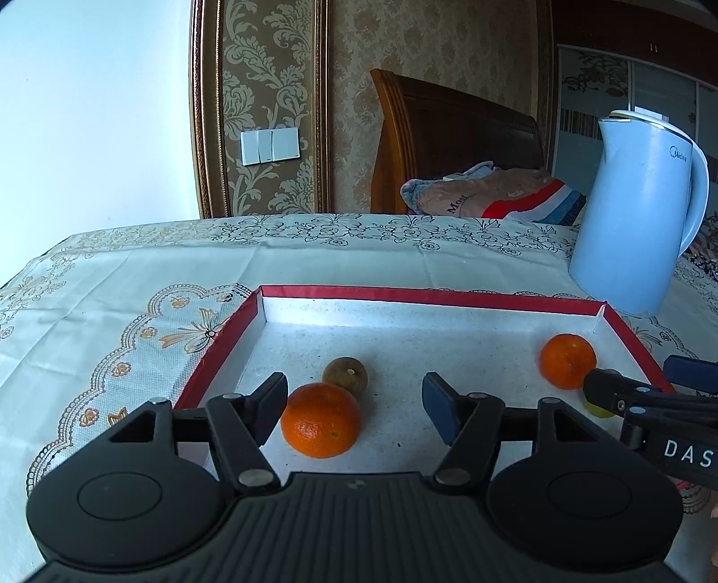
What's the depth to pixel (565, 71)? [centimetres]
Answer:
237.5 centimetres
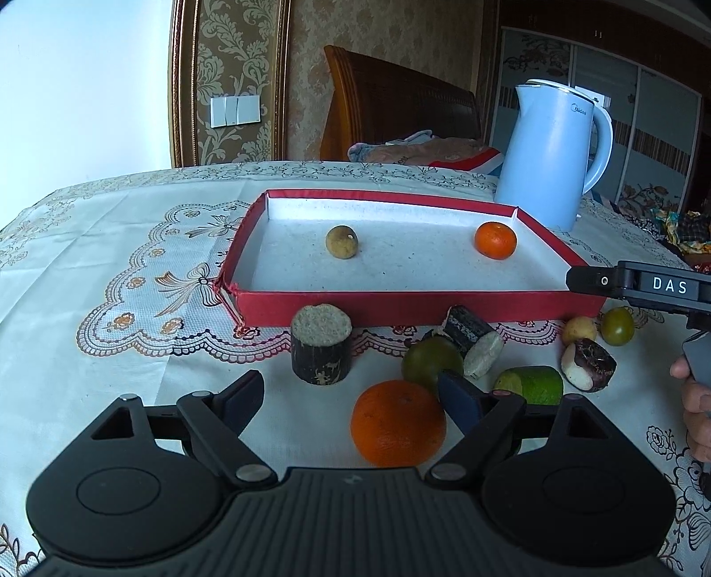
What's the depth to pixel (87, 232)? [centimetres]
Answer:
32.0 centimetres
